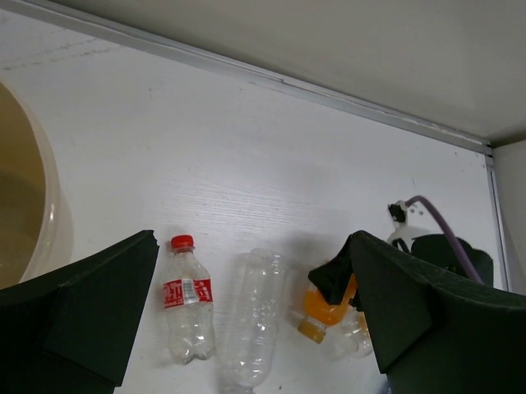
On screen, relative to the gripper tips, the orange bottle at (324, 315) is lower.
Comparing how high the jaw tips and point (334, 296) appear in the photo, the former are higher.
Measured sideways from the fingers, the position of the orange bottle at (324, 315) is 8.9 cm to the right.
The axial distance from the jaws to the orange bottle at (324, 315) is 7.8 cm.
